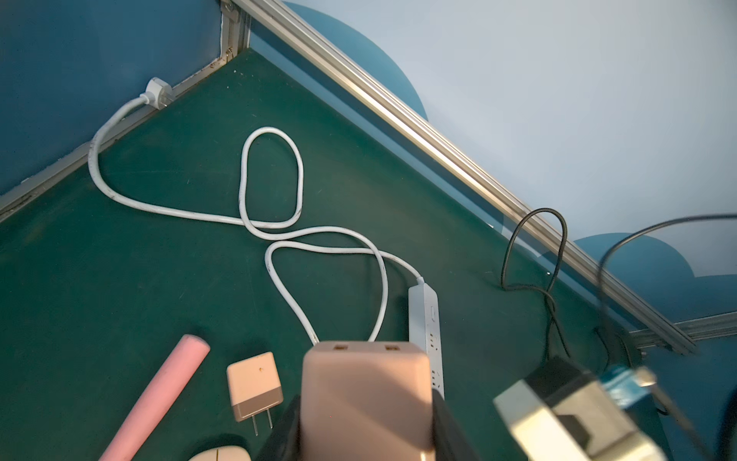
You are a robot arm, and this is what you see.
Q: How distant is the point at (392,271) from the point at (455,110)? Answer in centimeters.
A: 28.9
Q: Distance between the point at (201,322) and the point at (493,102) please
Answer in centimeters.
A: 50.1
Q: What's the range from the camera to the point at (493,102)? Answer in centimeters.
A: 42.3
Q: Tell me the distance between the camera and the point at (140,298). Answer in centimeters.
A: 23.4
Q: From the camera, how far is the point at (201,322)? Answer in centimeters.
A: 24.8
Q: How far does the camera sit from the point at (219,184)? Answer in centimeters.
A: 31.2
